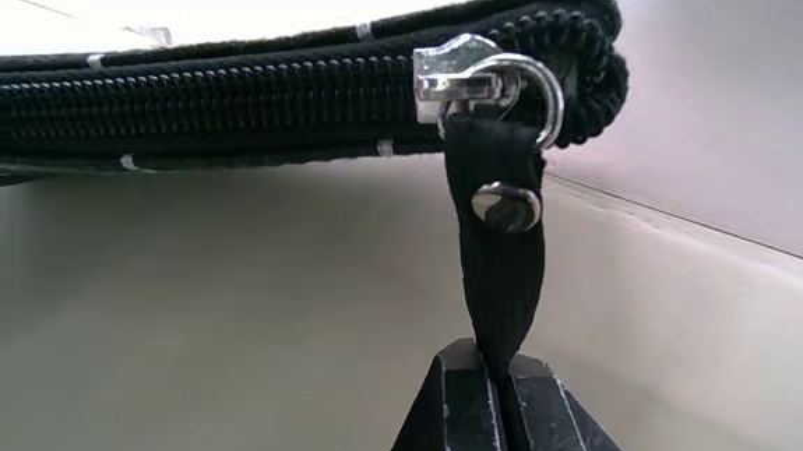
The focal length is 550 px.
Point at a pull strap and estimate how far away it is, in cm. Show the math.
Pixel: (495, 161)
Endpoints: (488, 120), (521, 342)
Apparent span = √((521 − 488)² + (342 − 120)²) = 224 px
Real span ≈ 3.2 cm
Distance from the camera = focal length × real span / apparent span = 550 × 3.2 / 224 = 7.9 cm
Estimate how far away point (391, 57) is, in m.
0.088
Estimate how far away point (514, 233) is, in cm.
7.9
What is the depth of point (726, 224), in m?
0.144
